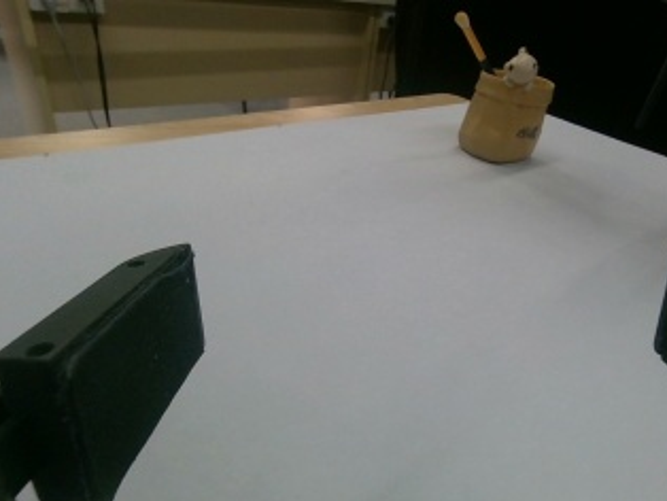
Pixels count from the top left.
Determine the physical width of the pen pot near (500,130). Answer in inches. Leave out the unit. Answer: 2.9
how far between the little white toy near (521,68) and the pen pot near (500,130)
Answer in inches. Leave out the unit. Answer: 2.3
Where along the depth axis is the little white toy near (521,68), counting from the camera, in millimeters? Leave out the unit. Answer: 407
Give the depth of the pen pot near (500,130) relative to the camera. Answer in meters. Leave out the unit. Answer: 0.439
